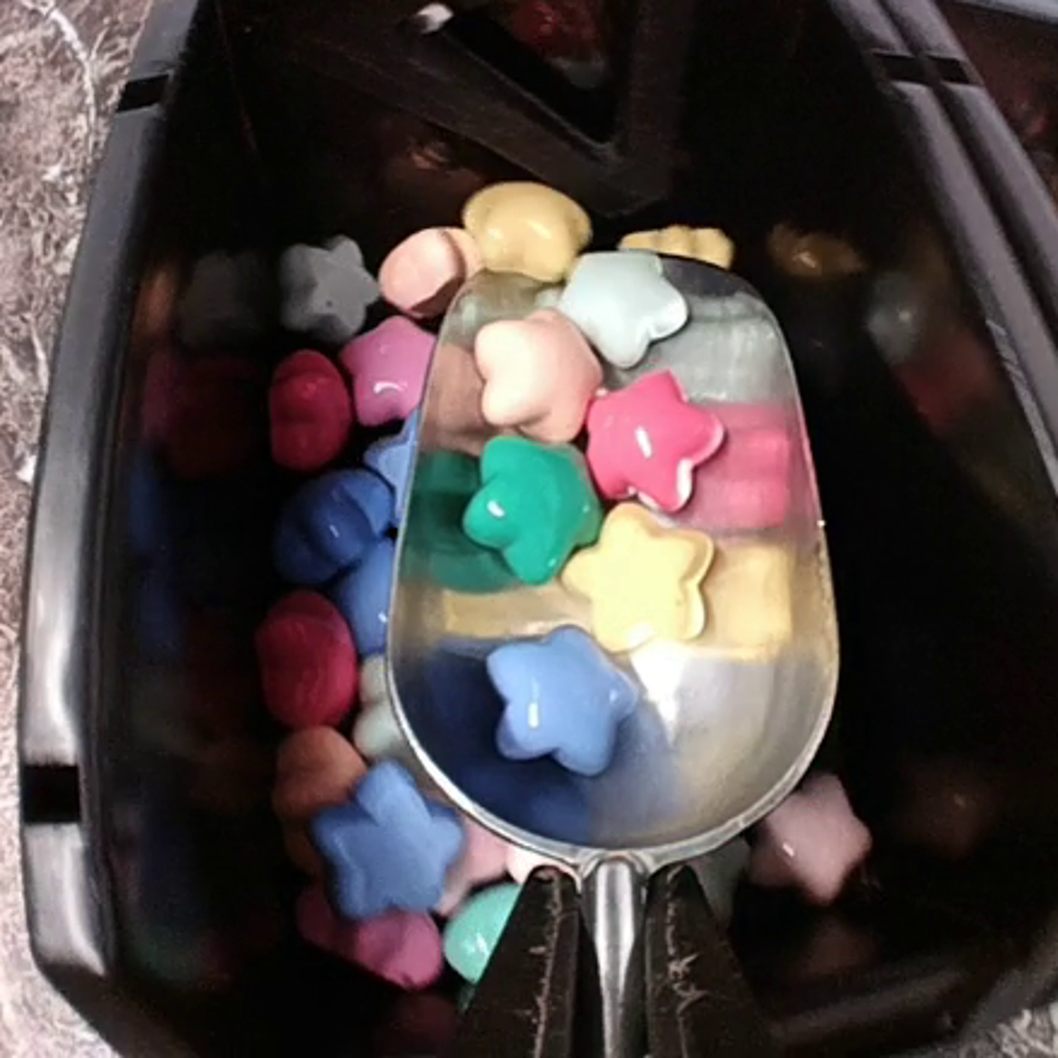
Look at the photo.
**Question:** How wide do my fingers need to spread to hold the candy at column 582, row 504?
**Answer:** 0.020m

**Question:** Which sits closer to the camera, the candy at column 582, row 504 or the black plastic bin at column 68, row 622, in this frame?
Options: the black plastic bin | the candy
**Answer:** the black plastic bin

**Question:** How far does the candy at column 582, row 504 sit from the black plastic bin at column 68, row 622?
Options: 0.080m | 0.130m | 0.210m
**Answer:** 0.080m

